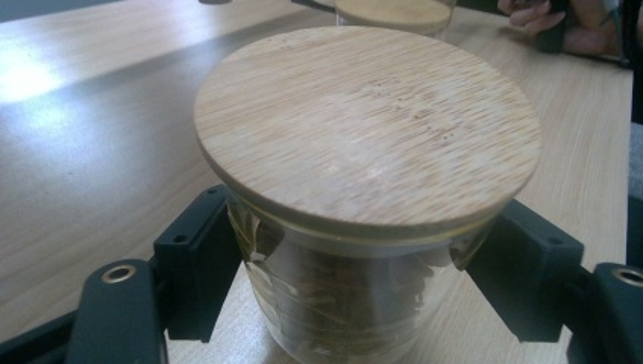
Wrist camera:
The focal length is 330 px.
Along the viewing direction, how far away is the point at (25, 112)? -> ~24.1 centimetres
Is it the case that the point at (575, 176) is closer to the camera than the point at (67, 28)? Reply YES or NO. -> YES
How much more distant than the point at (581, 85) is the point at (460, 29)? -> ~10.1 centimetres
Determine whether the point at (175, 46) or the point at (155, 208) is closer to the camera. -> the point at (155, 208)
